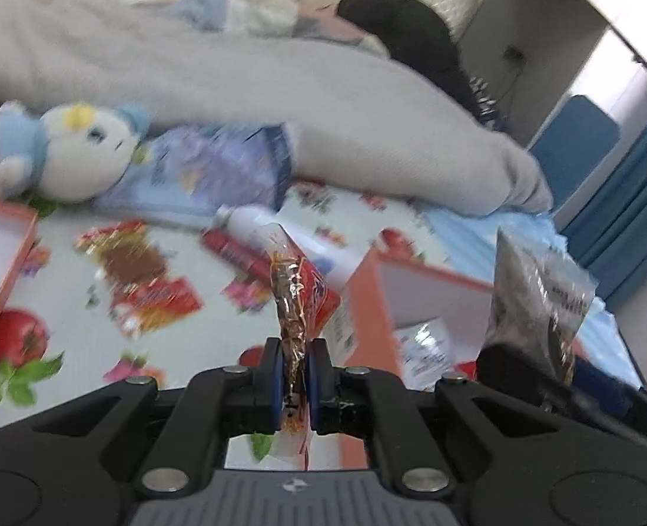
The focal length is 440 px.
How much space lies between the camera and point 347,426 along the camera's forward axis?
100 mm

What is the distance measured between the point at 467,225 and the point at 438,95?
0.377m

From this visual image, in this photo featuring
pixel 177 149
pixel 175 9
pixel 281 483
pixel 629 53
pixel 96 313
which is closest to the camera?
pixel 281 483

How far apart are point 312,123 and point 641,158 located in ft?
7.628

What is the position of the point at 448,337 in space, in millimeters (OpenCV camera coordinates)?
(173, 103, 591)

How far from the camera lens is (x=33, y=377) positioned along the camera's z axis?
0.314m

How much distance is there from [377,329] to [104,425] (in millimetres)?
352

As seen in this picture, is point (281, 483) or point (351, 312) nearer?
point (281, 483)

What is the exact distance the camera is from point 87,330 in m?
0.376

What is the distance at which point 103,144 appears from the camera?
43.8 centimetres

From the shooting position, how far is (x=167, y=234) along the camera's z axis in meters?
0.512

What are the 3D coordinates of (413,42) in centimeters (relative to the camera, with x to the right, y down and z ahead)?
(27.2, -64.1, 116.2)

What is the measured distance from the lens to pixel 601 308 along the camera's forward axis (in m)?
0.959

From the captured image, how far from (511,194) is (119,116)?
0.890m

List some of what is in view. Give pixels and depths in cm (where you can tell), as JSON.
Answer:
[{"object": "white bottle", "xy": [296, 232]}, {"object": "loose red snack packet", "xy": [142, 277], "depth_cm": 45.1}, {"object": "plush toy", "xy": [45, 151], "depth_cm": 40.3}, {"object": "grey duvet", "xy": [180, 53], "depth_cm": 70.6}, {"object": "blue pouch", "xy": [215, 168], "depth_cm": 53.7}]

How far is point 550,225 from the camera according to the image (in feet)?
3.864

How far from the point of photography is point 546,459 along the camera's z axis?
0.062 m

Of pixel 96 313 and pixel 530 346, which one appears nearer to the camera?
pixel 530 346
